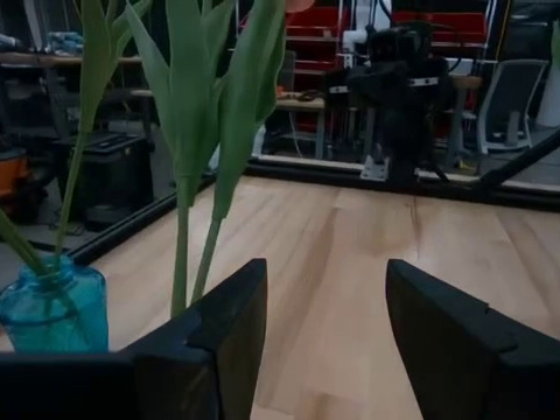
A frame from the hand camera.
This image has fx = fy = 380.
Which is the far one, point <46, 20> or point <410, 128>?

point <46, 20>

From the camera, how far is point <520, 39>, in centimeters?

373

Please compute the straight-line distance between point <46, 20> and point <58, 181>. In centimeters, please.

241

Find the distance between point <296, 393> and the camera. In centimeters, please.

30

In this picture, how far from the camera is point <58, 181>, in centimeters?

237

